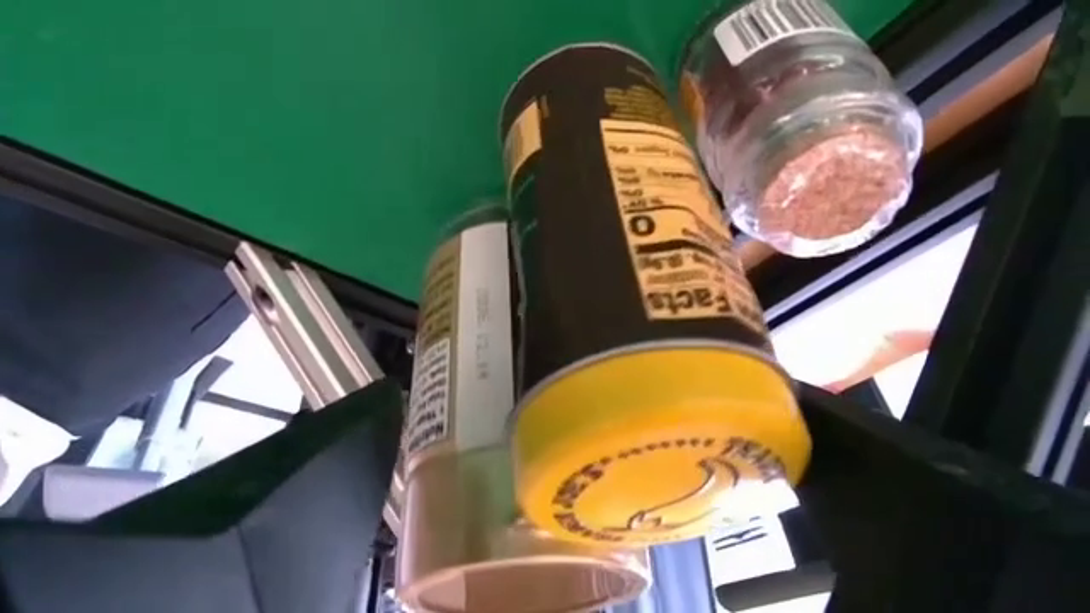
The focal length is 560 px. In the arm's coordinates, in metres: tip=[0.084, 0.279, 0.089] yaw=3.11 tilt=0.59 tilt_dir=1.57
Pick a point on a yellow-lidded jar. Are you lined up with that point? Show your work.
Yellow-lidded jar: pixel (632, 298)
Where the gripper would land: (576, 132)
Offset right in the picture ≈ 0.004 m
Offset up in the picture ≈ 0.025 m (as if seen from straight overhead; perspective puts the point's pixel below the landing spot)
Picture right, in the arm's axes = (cos(yaw), sin(yaw)) = (cos(3.11), sin(3.11)) = (-1.000, 0.032)
Picture up, in the arm's axes = (-sin(yaw), cos(yaw)) = (-0.032, -1.000)
Move = offset right × picture right + offset up × picture up = 0.004 × (-1.000, 0.032) + 0.025 × (-0.032, -1.000) = (-0.005, -0.025) m
New position = tip + move = (0.084, 0.279) + (-0.005, -0.025) = (0.079, 0.254) m
Distance to move = √((-0.005)² + (-0.025)²) = 0.025 m
Lined up (within 0.02 m)? 0.025 ≥ 0.02, so no
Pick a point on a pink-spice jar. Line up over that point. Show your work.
Pink-spice jar: pixel (806, 125)
Where the gripper would land: (576, 132)
Offset right in the picture ≈ 0.041 m
Offset up in the picture ≈ 0.033 m
Picture right, in the arm's axes = (cos(yaw), sin(yaw)) = (cos(3.11), sin(3.11)) = (-1.000, 0.032)
Picture up, in the arm's axes = (-sin(yaw), cos(yaw)) = (-0.032, -1.000)
Move = offset right × picture right + offset up × picture up = 0.041 × (-1.000, 0.032) + 0.033 × (-0.032, -1.000) = (-0.042, -0.032) m
New position = tip + move = (0.084, 0.279) + (-0.042, -0.032) = (0.042, 0.247) m
Distance to move = √((-0.042)² + (-0.032)²) = 0.053 m
Lined up to begin with (within 0.02 m)? 0.053 ≥ 0.02, so no
